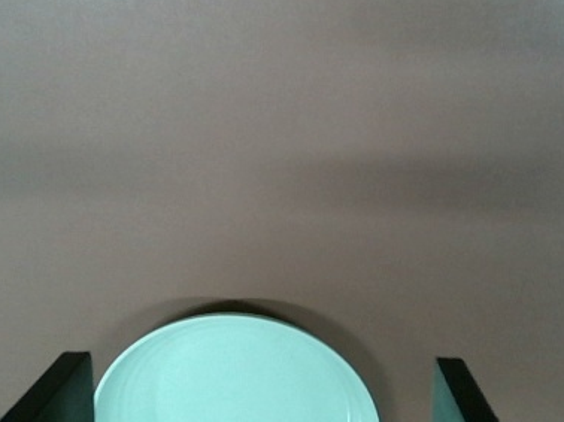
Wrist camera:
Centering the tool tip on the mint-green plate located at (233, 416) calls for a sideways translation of 4 centimeters left.
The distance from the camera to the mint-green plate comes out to 42 centimeters.
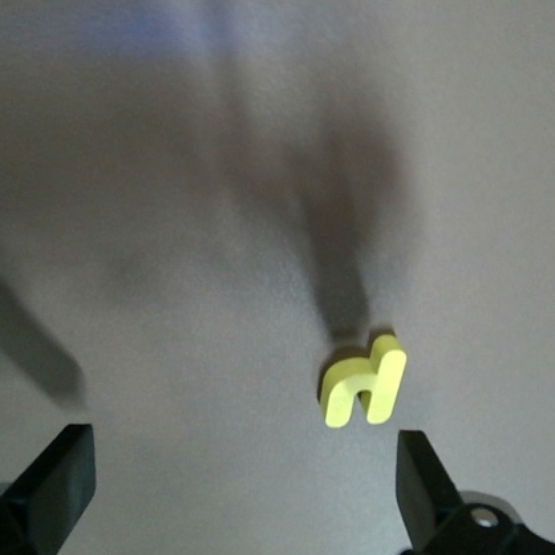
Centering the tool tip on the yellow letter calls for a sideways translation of 4 centimeters right.
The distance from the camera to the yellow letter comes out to 16 centimeters.
